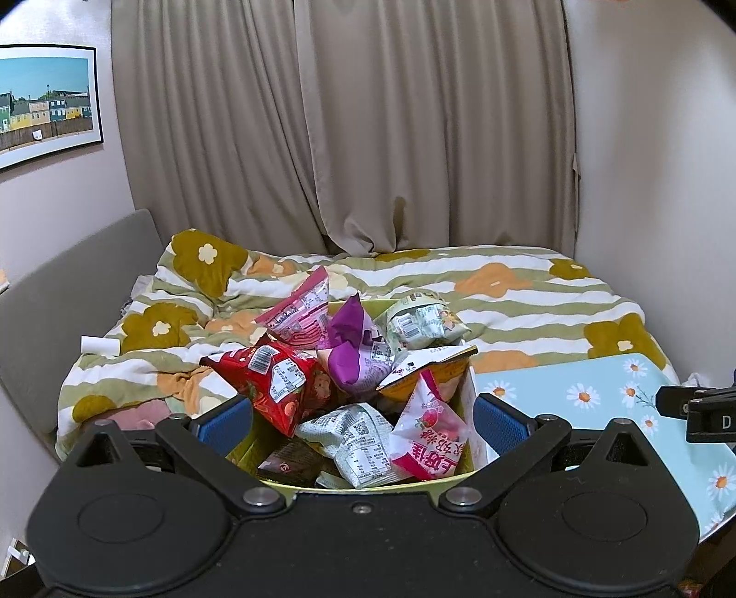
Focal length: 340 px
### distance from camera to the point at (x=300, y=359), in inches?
12.9

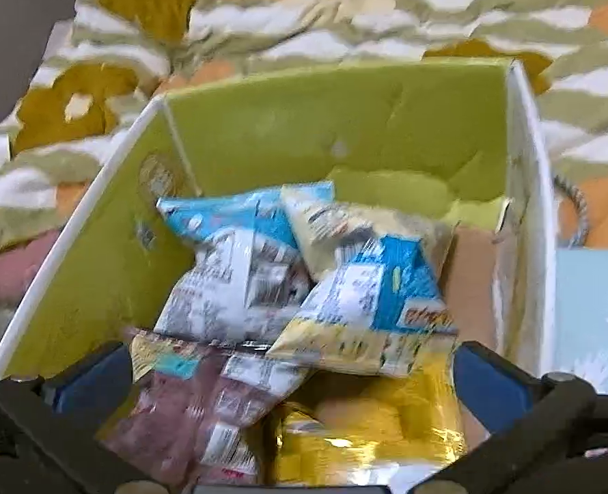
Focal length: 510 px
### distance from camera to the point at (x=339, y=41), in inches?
35.5

